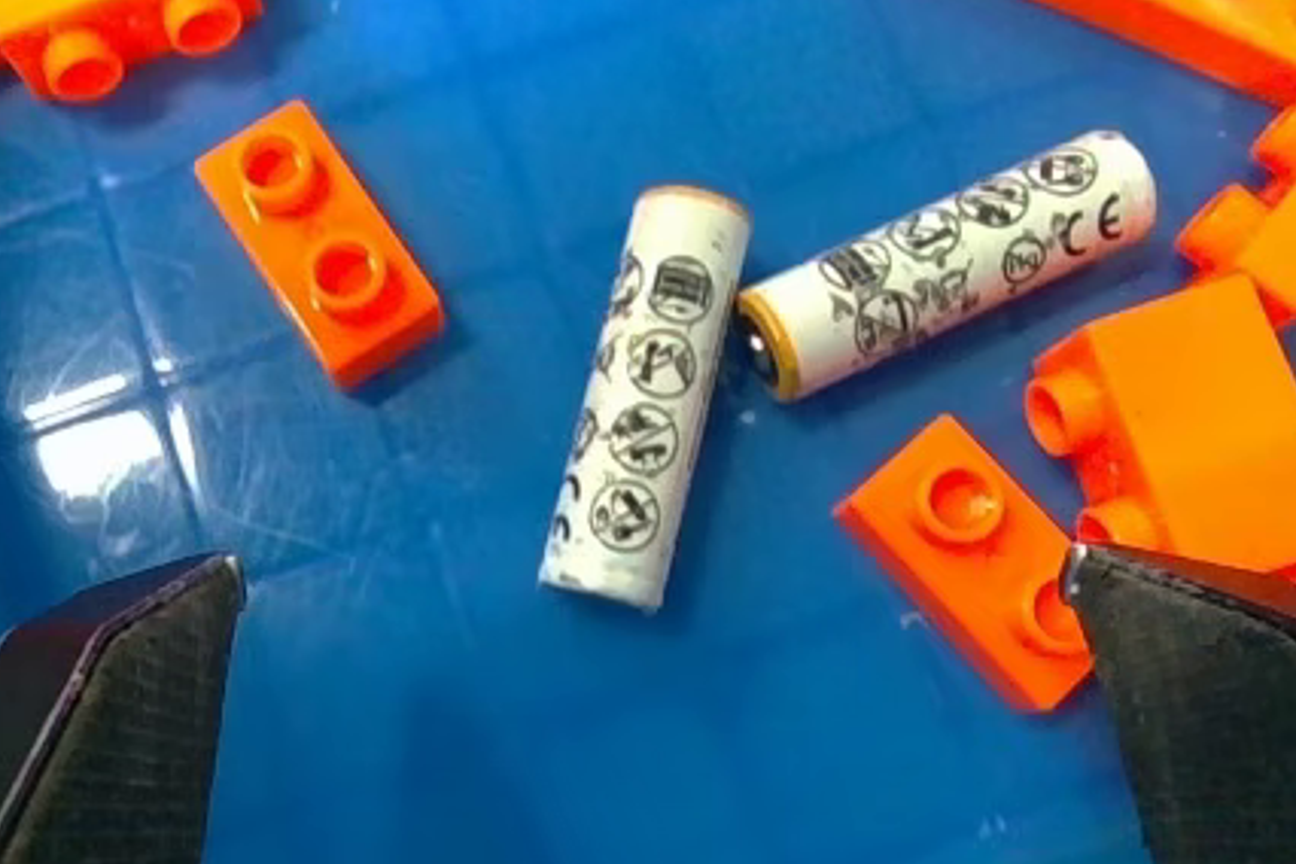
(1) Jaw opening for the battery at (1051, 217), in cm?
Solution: 1.3 centimeters
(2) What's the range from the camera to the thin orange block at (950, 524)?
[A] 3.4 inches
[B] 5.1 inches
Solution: B
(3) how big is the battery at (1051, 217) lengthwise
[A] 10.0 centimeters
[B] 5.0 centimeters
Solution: B
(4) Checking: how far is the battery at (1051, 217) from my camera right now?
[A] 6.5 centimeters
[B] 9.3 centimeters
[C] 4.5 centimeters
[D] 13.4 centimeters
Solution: D
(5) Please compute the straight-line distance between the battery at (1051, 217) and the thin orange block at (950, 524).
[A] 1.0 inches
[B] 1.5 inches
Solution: B
